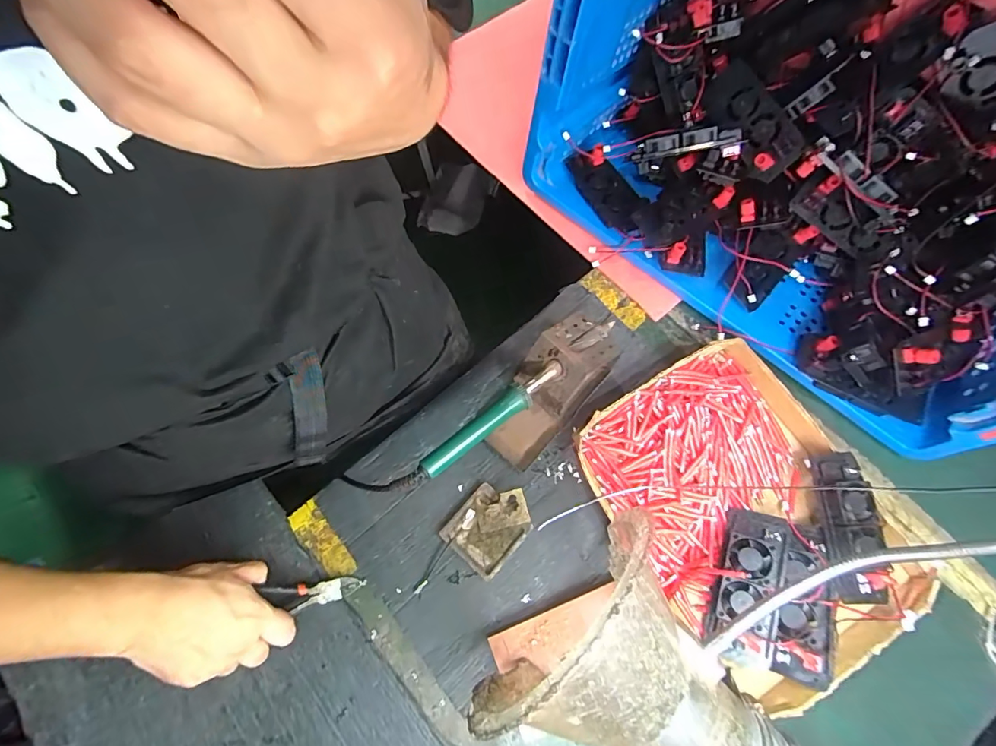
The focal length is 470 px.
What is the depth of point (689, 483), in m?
0.450
